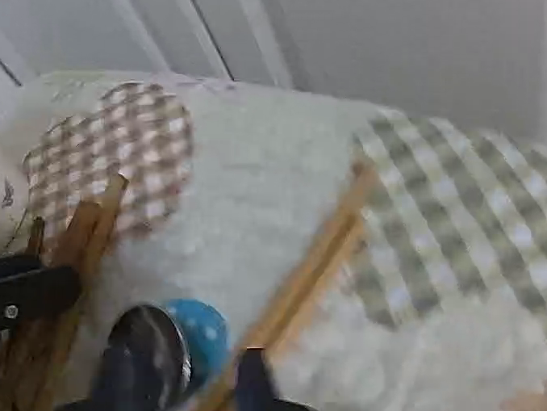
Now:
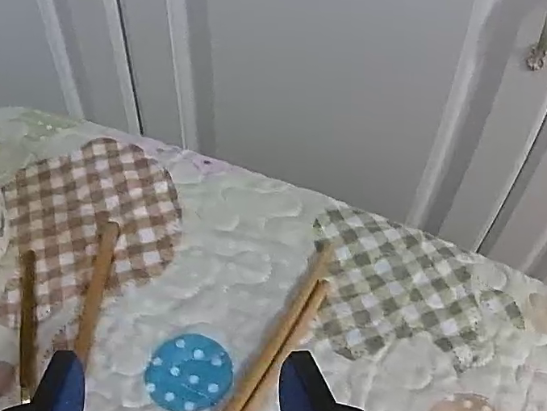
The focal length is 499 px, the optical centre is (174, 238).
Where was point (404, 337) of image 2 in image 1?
[473, 293]
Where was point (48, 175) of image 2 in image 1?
[70, 134]
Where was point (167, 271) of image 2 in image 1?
[170, 223]
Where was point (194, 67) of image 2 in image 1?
out of view
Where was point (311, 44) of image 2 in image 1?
out of view
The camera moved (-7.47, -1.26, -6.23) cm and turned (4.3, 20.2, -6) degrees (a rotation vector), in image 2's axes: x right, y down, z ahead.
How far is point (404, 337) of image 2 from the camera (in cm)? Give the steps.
Same point in image 1: (473, 293)
Lens distortion: too large to triangulate
Depth by eye ≈ 22.9 cm
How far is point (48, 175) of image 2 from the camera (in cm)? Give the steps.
Same point in image 1: (70, 134)
Lens distortion: small
Corrected for the turn = (70, 134) rotated by (-4.3, -20.2, 6) degrees = (-122, 139)
Disparity in x = -122 - 48 = -170 px
Pixels from centre = -122 - 174 = -296 px
Depth = (focal length × move right - pixels from centre × move ahead) / disparity = (499 × (-7.47) - (-296) × (-6.23)) / (-170) = (-3727.53 - 1844.08) / (-170) = -5571.61 / (-170) = 32.8 cm
